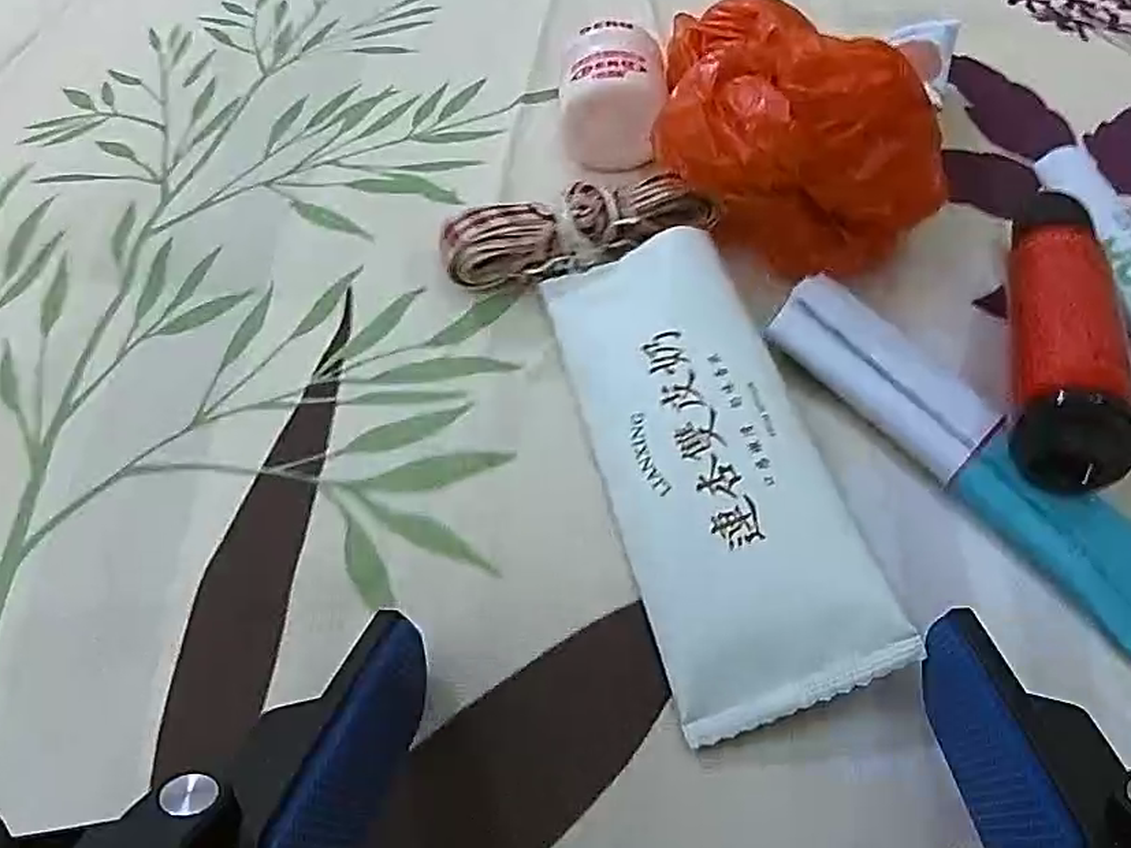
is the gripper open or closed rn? The gripper is open.
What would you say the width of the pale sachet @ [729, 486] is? Around 3.3 centimetres.
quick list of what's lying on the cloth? There's a crumpled orange plastic bag, a small pale bottle with red print, a tied striped bundle, a white packet with Chinese writing, a white and teal strip-shaped item, a red and black cylinder, and some partly hidden white items.
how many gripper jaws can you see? Two jaws
